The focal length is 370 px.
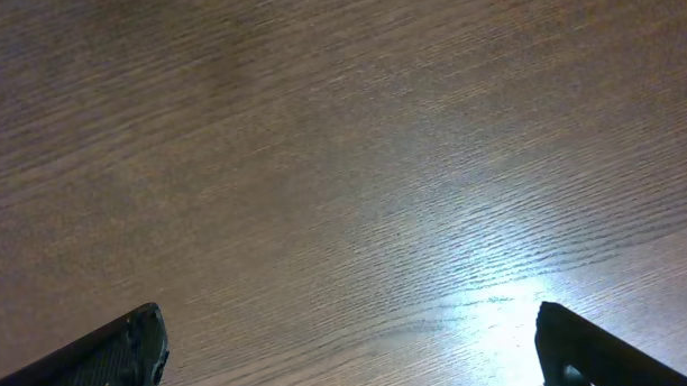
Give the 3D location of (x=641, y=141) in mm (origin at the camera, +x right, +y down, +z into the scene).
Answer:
(185, -32, 224)

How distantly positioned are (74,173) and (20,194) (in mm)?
30

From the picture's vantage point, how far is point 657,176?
0.23 m

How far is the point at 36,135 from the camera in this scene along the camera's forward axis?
18.4 cm

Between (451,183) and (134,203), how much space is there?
18.0 centimetres

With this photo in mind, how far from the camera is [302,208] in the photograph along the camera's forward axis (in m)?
0.21

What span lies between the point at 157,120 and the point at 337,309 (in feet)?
0.49

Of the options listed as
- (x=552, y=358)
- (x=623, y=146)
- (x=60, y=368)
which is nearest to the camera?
(x=60, y=368)

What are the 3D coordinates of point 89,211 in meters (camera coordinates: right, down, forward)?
(-0.138, 0.010, 0.196)

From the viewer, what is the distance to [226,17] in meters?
0.18

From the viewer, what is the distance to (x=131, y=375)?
81mm

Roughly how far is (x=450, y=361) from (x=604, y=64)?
0.21 m

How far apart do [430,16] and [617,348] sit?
0.574ft

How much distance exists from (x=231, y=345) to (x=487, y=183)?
185 millimetres

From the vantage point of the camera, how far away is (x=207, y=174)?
0.20m

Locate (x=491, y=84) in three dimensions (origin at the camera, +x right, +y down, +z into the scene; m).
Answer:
(0.083, -0.061, 0.205)

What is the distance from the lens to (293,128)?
198mm

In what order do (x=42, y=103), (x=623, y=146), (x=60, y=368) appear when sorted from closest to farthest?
(x=60, y=368) → (x=42, y=103) → (x=623, y=146)

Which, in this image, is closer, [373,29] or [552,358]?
[552,358]

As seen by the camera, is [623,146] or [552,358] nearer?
[552,358]

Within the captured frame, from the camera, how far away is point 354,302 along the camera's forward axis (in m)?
0.23

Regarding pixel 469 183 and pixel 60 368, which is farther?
pixel 469 183

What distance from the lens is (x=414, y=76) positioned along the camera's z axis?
0.653ft
